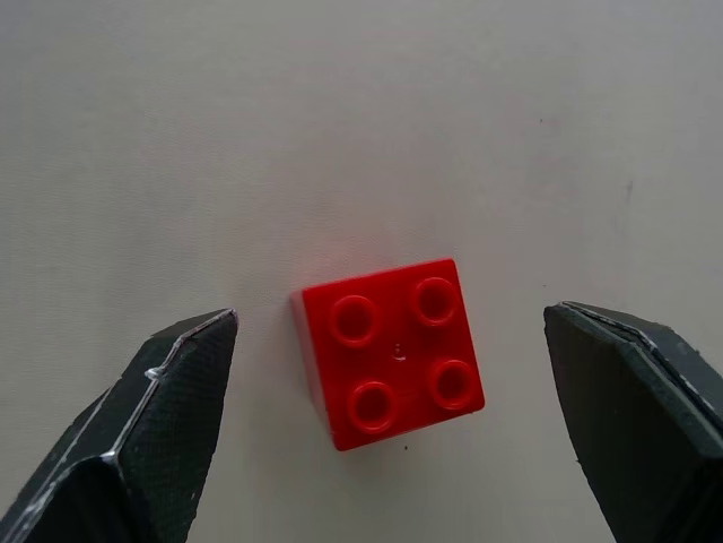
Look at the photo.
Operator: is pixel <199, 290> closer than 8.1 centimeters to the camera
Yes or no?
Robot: no
